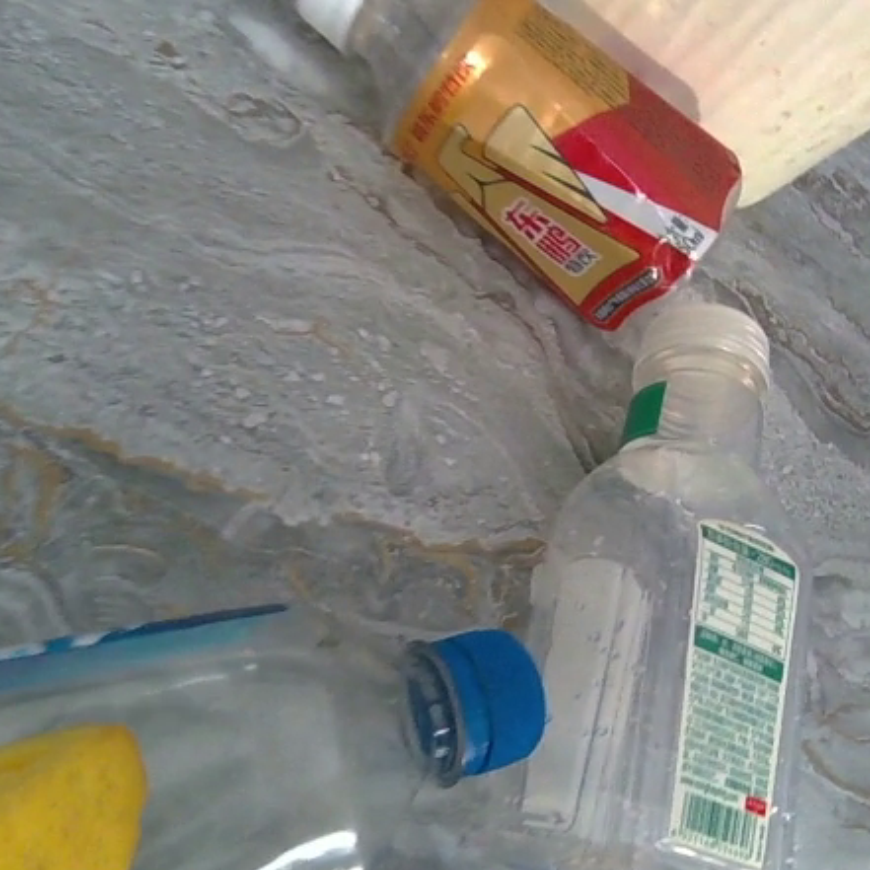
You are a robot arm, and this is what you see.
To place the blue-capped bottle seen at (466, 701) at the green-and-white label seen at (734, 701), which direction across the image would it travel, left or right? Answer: right
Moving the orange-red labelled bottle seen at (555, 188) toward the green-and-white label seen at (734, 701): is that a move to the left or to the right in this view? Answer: right
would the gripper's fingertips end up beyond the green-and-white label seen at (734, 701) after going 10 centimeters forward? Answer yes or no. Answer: yes
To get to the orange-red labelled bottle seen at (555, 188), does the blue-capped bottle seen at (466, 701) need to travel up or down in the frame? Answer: up
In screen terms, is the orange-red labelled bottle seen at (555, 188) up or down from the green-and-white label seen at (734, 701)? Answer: up
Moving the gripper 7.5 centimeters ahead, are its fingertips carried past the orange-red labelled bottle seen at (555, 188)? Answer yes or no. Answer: no
